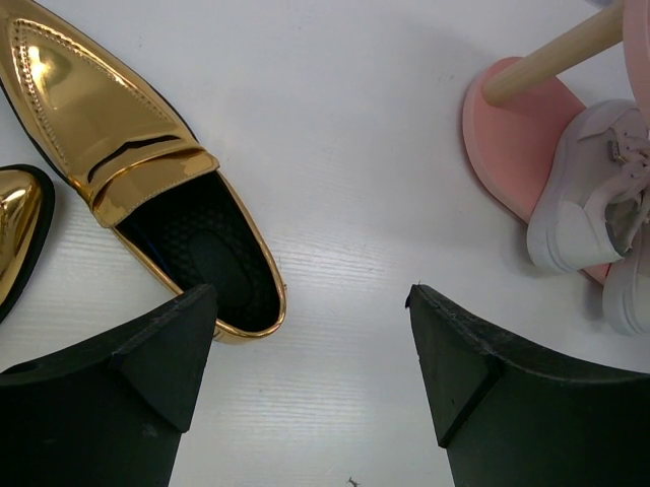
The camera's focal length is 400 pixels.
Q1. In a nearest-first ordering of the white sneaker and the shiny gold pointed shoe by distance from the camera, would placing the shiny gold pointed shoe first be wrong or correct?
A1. Correct

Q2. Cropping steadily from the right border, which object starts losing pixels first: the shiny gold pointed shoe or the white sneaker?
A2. The white sneaker

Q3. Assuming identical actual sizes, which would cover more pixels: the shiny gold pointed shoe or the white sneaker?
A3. The shiny gold pointed shoe

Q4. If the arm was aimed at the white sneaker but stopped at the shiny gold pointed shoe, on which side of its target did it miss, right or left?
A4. Left

